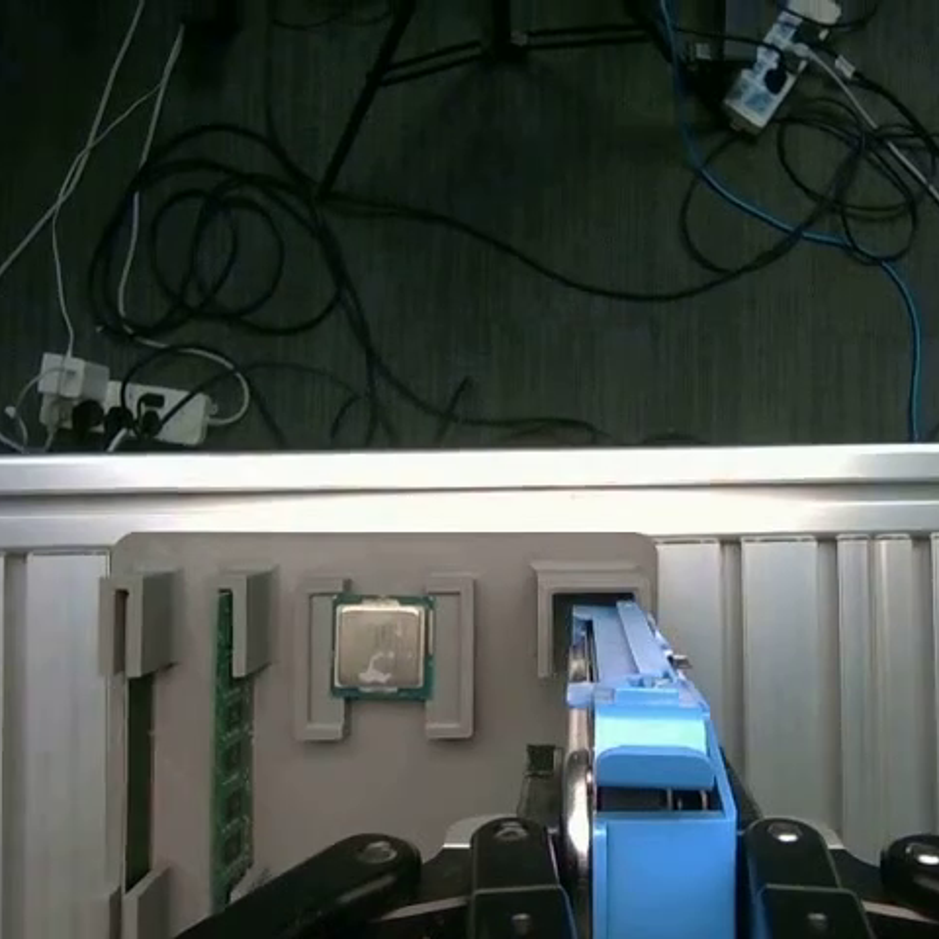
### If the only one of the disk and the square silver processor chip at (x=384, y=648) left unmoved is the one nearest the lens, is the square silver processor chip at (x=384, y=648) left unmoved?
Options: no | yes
no

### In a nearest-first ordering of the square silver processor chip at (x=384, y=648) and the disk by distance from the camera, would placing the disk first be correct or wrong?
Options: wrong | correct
correct

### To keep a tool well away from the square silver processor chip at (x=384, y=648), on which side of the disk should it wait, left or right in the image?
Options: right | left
right

